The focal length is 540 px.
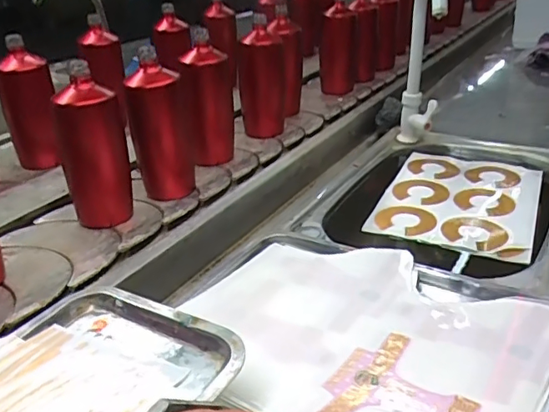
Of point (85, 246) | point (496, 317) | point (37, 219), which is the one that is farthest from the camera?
point (37, 219)

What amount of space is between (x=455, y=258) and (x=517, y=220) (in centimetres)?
12.3

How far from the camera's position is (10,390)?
433 mm

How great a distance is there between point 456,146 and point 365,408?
0.67m

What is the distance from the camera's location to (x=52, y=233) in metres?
0.73

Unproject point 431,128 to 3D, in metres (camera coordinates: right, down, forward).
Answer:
(0.296, -0.145, 1.017)

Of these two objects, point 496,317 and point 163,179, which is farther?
point 163,179

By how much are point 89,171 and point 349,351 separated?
1.357 ft

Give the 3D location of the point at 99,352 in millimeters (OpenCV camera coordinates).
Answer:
(-152, 128, 472)

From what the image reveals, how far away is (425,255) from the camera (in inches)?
28.85

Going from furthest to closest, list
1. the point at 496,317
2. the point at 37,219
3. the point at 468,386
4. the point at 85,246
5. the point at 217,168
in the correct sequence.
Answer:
the point at 217,168
the point at 37,219
the point at 85,246
the point at 496,317
the point at 468,386

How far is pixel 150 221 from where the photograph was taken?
729 millimetres

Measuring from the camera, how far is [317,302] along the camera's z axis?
1.941 feet

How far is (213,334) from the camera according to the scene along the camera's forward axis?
0.46m

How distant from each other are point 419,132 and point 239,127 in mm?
346

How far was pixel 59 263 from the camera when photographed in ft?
2.14

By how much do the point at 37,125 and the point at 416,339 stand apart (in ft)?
2.35

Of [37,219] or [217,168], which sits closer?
[37,219]

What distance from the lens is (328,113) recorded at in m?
1.14

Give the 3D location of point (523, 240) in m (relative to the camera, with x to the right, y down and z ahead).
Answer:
(0.325, 0.045, 0.706)

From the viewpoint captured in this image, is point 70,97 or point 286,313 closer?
point 286,313

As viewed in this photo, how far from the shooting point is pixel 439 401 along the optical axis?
0.45 meters

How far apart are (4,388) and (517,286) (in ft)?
1.66
